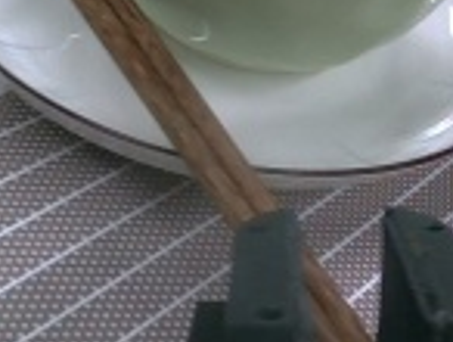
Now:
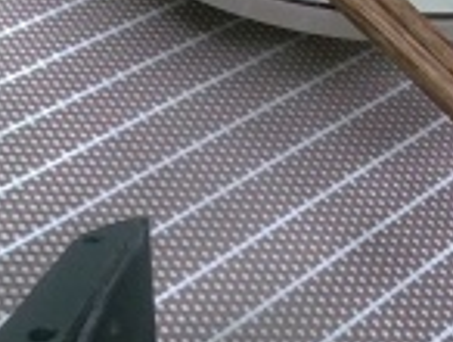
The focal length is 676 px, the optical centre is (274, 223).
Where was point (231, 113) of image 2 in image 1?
[143, 243]
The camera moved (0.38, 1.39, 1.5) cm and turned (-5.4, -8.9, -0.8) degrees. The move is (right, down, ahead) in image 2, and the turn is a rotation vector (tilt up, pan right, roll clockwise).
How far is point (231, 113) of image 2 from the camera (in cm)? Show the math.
Match in image 1: (143, 243)
Lens distortion: small
Corrected for the turn = (143, 243) rotated by (5.4, 8.9, 0.8) degrees = (250, 178)
Parallax in y = 178 − 113 = 65 px
Pixels from centre = 178 − 223 = -45 px
Depth = (focal length × move down − pixels from centre × move ahead) / parallax = (676 × 1.39 − (-45) × 1.5) / 65 = (939.64 − (-67.5)) / 65 = 1007.14 / 65 = 15.5 cm
